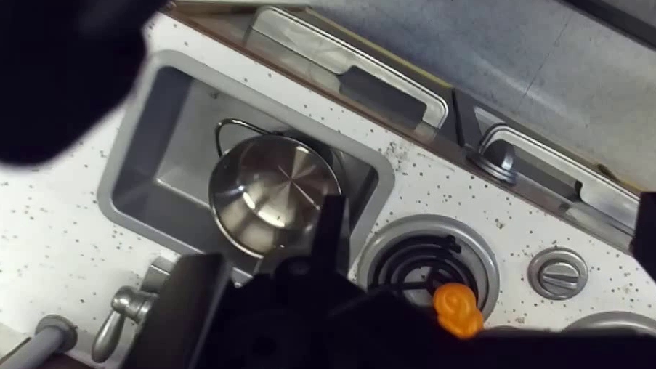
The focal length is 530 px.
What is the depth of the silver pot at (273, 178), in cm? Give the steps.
Real span ≈ 12.6 cm
Edges: (249, 253), (286, 134)
Span in the image = √((286 - 249)² + (253 - 134)²) = 125 px
Distance = focal length · real span / span in the image = 530 · 12.6 / 125 = 53.4 cm
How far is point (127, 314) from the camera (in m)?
0.516
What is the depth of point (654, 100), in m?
1.011
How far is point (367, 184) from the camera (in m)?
0.505
